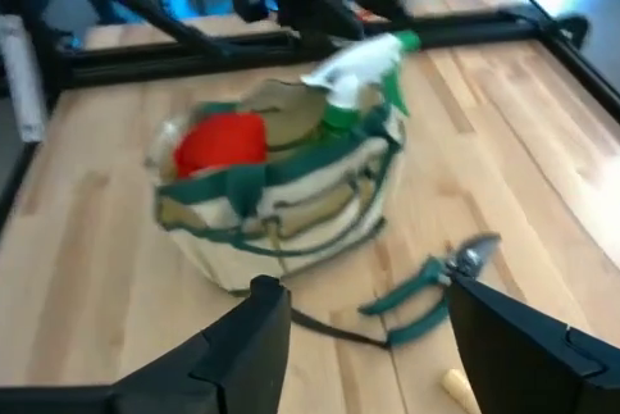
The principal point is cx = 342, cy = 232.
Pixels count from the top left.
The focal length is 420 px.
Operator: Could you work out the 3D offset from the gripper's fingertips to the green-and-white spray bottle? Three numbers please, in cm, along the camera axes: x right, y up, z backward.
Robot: (0.6, 13.3, -18.7)
